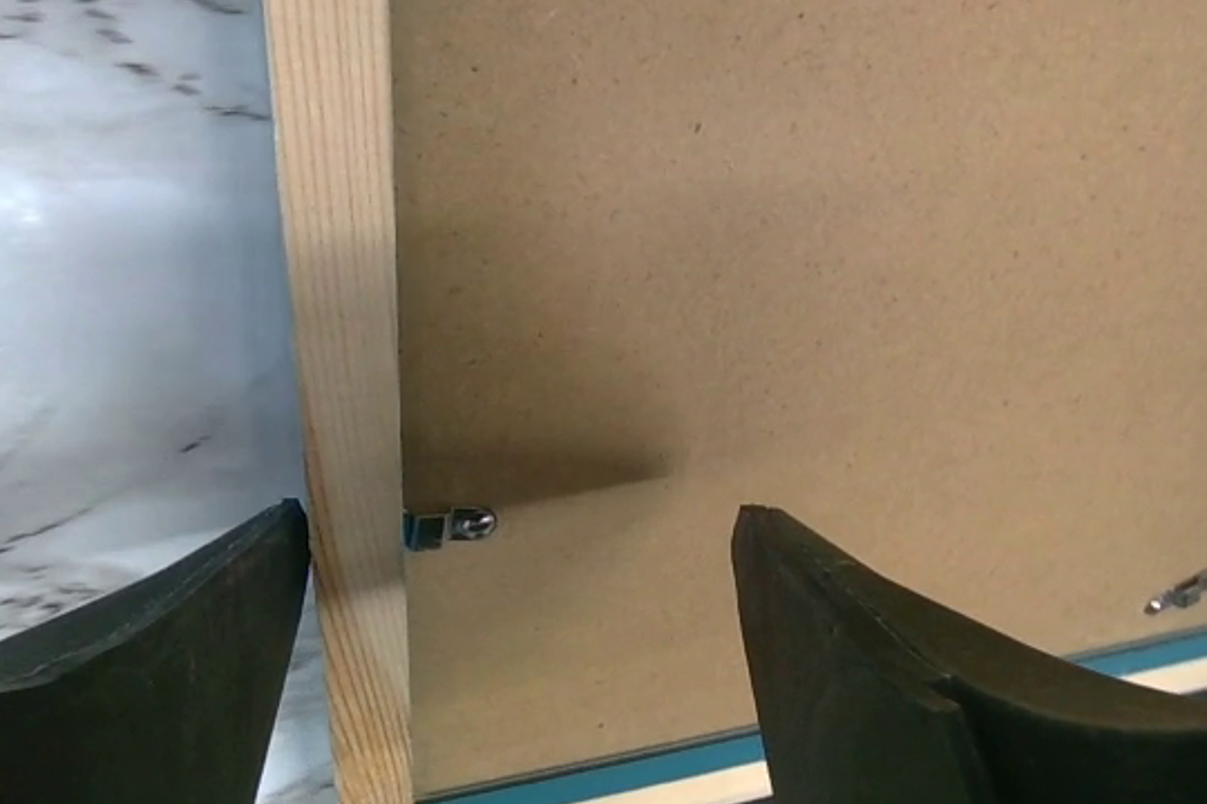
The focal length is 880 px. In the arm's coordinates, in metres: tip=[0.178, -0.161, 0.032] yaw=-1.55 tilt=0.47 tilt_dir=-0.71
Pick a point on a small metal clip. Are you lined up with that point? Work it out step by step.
Small metal clip: at (1190, 592)
Going straight down, the gripper lands at: (503, 477)
Error right in the image ~ 0.198 m
Error up in the image ~ -0.080 m
Image right, in the arm's axes = (cos(yaw), sin(yaw)) = (cos(-1.55), sin(-1.55)) = (0.021, -1.000)
Image up, in the arm's axes = (-sin(yaw), cos(yaw)) = (1.000, 0.021)
Move = error right * image right + error up * image up = 0.198 * (0.021, -1.000) + (-0.080) * (1.000, 0.021) = (-0.076, -0.200) m
Target = tip + move = (0.178, -0.161) + (-0.076, -0.200) = (0.102, -0.361) m
Distance to move = sqrt((-0.076)**2 + (-0.200)**2) = 0.214 m
Lined up (within 0.02 m)? 0.214 >= 0.02, so no
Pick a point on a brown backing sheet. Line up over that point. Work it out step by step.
Brown backing sheet: at (837, 197)
Going straight down, the gripper lands at: (503, 477)
Error right in the image ~ 0.062 m
Error up in the image ~ 0.047 m
Image right, in the arm's axes = (cos(yaw), sin(yaw)) = (cos(-1.55), sin(-1.55)) = (0.021, -1.000)
Image up, in the arm's axes = (-sin(yaw), cos(yaw)) = (1.000, 0.021)
Move = error right * image right + error up * image up = 0.062 * (0.021, -1.000) + 0.047 * (1.000, 0.021) = (0.048, -0.061) m
Target = tip + move = (0.178, -0.161) + (0.048, -0.061) = (0.226, -0.222) m
Distance to move = sqrt(0.048**2 + (-0.061)**2) = 0.078 m
Lined up to begin with (within 0.02 m)? 0.078 >= 0.02, so no
